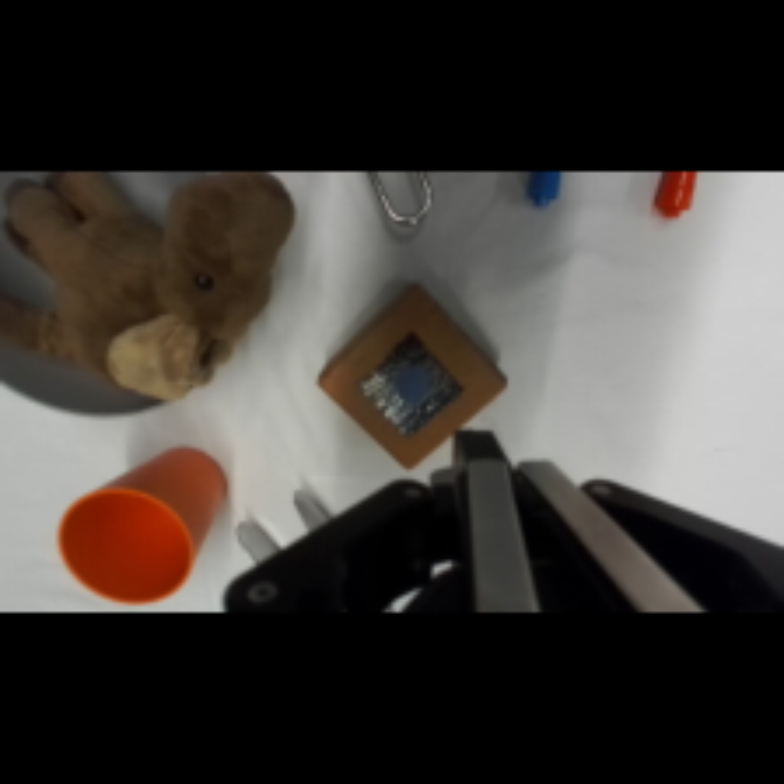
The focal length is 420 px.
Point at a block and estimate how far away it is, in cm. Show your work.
Pixel: (414, 376)
Opposite edges: (361, 426), (462, 333)
Span in pixels = √((462 - 361)² + (426 - 333)²) = 137 px
Actual span ≈ 8.8 cm
Depth = focal length × actual span / span in pixels = 420 × 8.8 / 137 = 27.0 cm
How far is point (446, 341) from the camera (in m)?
0.263
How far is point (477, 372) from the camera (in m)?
0.269
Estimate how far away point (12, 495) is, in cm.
33.1
